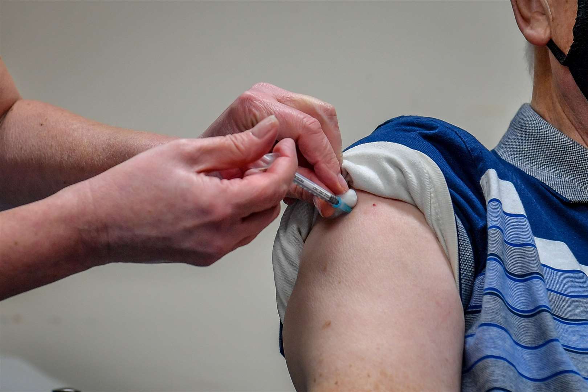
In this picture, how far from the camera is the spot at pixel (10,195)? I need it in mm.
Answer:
approximately 720 millimeters
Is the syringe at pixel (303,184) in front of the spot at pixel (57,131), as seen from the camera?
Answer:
yes
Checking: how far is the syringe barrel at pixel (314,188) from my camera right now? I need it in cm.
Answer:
approximately 51.2 centimeters
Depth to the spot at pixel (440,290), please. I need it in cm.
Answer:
approximately 50.1 centimeters
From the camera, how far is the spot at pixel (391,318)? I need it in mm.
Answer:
approximately 484 millimeters
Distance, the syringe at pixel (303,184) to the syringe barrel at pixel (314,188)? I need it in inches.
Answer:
approximately 0.3 inches
